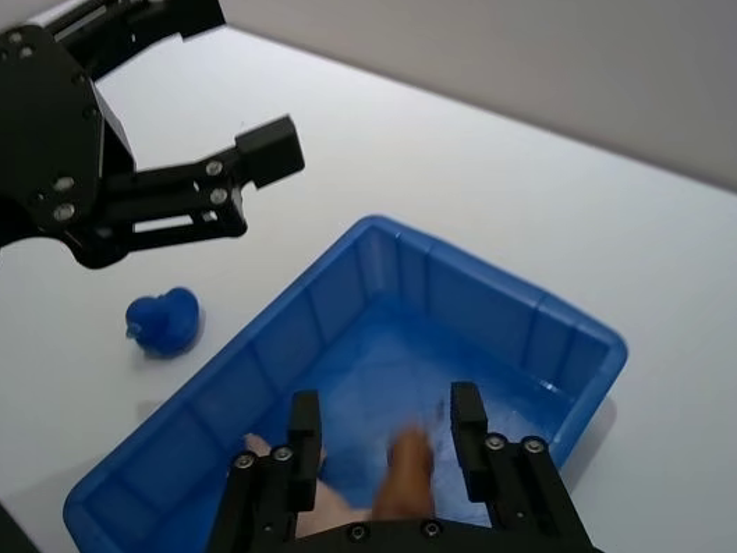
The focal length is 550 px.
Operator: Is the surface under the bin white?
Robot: Yes, it is white.
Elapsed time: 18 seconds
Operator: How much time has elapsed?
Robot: 18 seconds have elapsed.
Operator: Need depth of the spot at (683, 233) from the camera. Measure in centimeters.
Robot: 42.3
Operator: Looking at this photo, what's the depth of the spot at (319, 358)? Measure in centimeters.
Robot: 37.5
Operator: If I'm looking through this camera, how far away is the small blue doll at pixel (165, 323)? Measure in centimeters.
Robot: 38.0
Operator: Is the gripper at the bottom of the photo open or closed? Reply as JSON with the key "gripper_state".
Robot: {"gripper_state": "open"}
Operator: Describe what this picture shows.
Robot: Black robot grippers are above a white surface with a blue plastic bin holding a pinkish object and a blurry brown object, and a small blue toy sits outside the bin.
